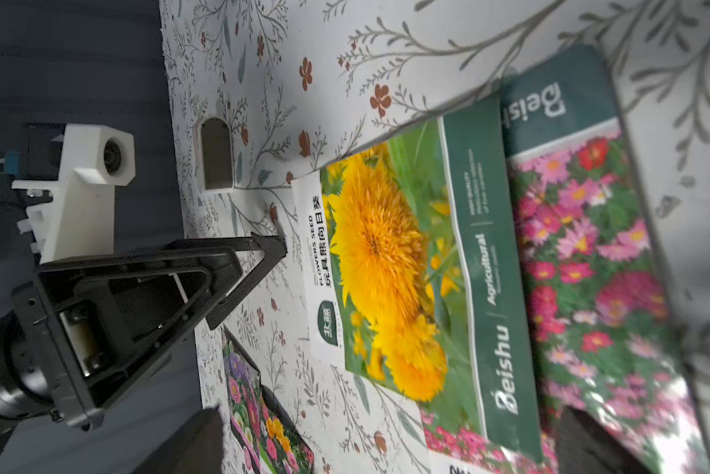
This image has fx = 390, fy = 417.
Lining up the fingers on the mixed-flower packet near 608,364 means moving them 2.4 inches right and 0.0 inches up.
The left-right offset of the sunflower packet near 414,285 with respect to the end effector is 0.3 inches right.
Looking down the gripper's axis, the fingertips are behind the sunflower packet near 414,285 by 3.1 inches.
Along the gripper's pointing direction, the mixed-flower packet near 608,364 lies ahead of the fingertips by 0.8 inches.
